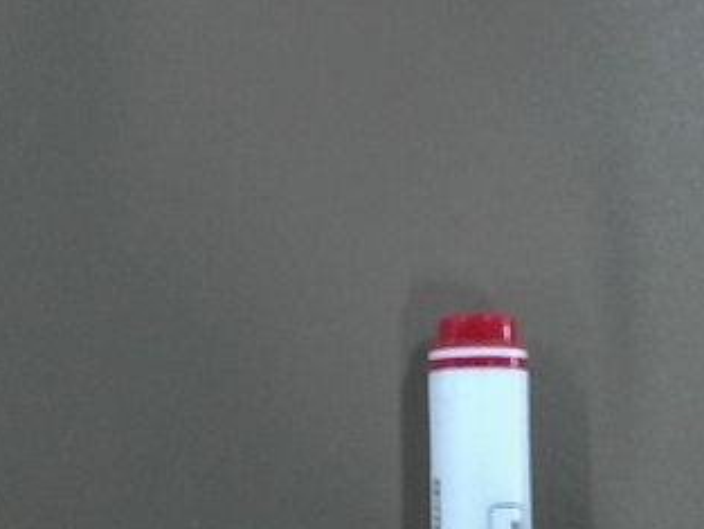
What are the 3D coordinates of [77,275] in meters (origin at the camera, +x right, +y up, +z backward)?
(-0.045, -0.002, -0.176)

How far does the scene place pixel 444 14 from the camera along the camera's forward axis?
18.4cm

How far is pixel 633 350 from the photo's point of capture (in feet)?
0.563

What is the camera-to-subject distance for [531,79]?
0.181 meters

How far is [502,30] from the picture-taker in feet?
0.600

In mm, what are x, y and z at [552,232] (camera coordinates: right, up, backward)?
(34, 5, -176)

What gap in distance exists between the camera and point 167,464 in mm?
170

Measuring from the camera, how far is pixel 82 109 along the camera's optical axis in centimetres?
18.2

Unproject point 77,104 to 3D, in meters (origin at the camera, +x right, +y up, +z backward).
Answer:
(-0.046, 0.027, -0.182)

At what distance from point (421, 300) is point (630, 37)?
2.36 inches

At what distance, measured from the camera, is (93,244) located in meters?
0.177

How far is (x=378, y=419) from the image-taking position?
170 millimetres

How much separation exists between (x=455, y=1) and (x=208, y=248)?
61 millimetres

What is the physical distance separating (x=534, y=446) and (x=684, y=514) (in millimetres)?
27

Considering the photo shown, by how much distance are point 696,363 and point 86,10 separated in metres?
0.120

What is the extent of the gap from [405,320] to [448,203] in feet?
0.070

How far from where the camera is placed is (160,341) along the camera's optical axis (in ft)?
0.570

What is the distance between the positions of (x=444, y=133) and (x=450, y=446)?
2.20 inches
